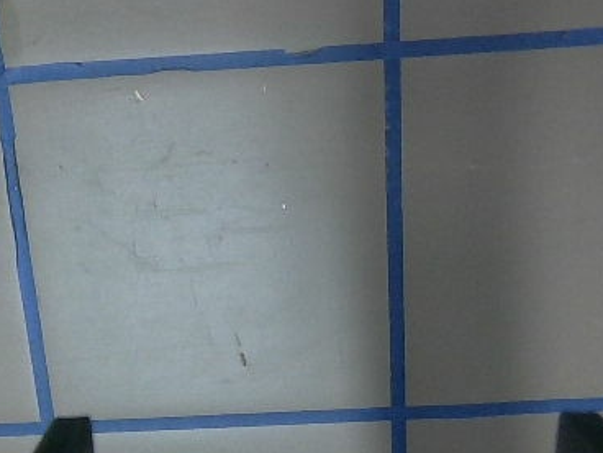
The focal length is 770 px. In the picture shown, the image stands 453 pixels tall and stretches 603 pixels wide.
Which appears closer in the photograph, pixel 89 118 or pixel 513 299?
pixel 89 118

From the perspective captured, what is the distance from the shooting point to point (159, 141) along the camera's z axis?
1.567ft

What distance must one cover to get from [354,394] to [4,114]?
0.292 metres

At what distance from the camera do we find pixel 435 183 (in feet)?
1.592

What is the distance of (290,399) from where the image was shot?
52.2cm

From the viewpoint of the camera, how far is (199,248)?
0.495 meters

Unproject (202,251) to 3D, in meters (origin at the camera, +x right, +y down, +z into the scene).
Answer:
(-0.064, 0.016, 0.496)

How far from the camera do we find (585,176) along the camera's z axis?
19.08 inches

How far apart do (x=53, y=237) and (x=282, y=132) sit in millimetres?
164

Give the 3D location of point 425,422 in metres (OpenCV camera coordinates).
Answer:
(0.084, 0.134, 0.526)

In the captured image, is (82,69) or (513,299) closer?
(82,69)

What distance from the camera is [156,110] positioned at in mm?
473

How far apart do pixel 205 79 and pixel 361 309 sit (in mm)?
178

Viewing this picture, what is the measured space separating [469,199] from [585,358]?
0.136 m

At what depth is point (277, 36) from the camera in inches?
18.20

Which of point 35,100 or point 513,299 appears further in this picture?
point 513,299

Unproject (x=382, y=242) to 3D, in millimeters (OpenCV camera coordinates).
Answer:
(52, 10, 495)

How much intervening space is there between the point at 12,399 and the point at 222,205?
20.2 centimetres

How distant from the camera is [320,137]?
478 millimetres

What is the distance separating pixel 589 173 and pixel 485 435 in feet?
0.621

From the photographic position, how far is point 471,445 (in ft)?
1.741
